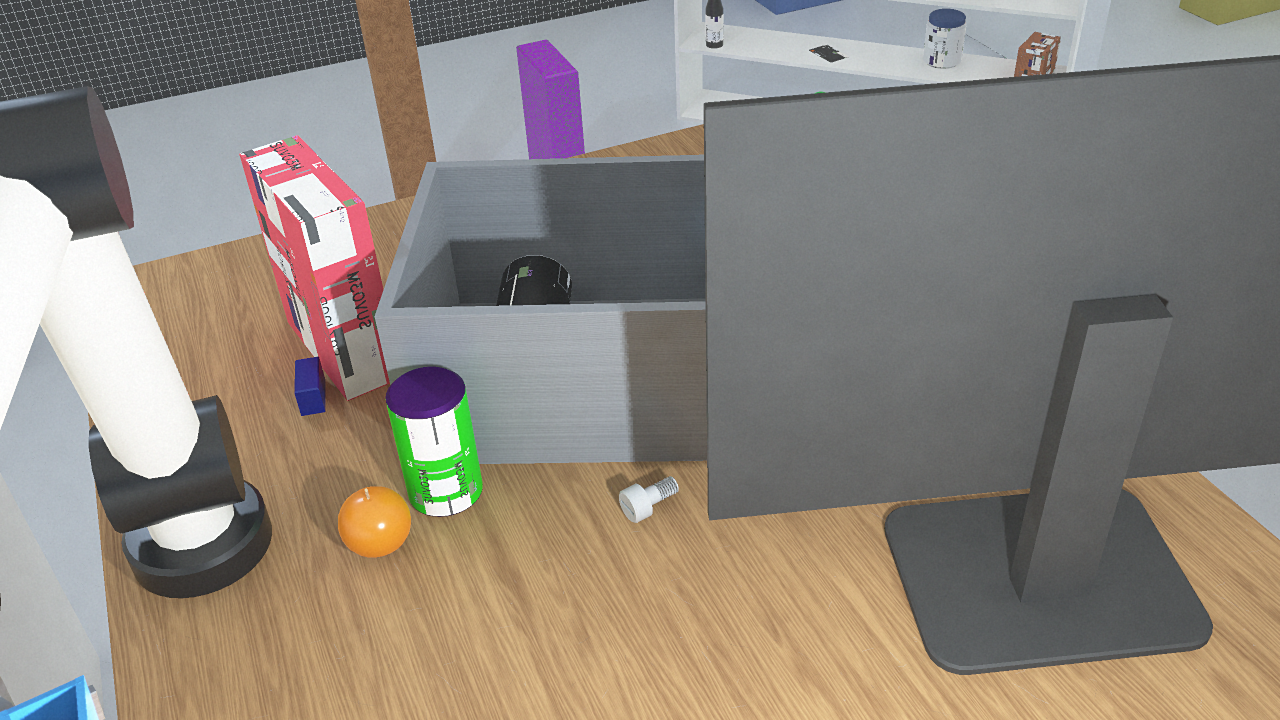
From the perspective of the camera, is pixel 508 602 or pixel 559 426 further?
pixel 559 426

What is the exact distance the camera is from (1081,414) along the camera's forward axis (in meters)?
0.786

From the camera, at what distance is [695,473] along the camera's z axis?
1048mm

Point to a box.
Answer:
(320, 260)

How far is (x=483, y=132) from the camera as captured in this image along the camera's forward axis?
2.904 m

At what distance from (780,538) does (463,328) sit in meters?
0.319

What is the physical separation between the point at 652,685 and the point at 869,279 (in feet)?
1.158

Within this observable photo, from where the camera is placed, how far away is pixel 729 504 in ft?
2.775

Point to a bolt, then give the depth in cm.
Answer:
(644, 499), 98.8 cm

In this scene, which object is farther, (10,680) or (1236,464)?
(10,680)

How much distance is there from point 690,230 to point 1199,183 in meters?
0.568

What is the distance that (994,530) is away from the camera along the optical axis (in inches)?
38.03

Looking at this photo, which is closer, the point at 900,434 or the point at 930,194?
the point at 930,194

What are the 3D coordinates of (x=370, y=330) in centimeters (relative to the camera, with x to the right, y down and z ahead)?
(-25.9, -2.8, 112.0)

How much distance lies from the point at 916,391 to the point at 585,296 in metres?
0.529

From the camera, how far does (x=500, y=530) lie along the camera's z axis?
39.52 inches

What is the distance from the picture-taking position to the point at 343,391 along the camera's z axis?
114.5cm

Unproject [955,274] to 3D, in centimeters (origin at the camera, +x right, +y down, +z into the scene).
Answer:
(19.9, -5.4, 73.6)

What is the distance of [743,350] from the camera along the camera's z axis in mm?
758
